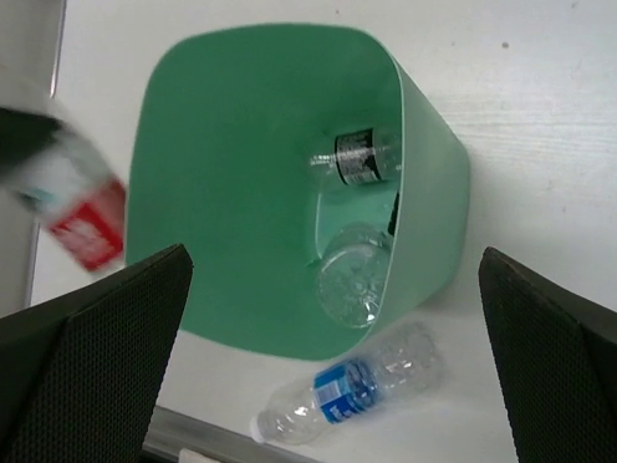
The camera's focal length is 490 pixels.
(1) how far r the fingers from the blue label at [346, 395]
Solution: 382 mm.
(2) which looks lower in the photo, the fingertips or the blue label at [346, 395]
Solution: The blue label at [346, 395].
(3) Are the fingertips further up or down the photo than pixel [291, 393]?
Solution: Up.
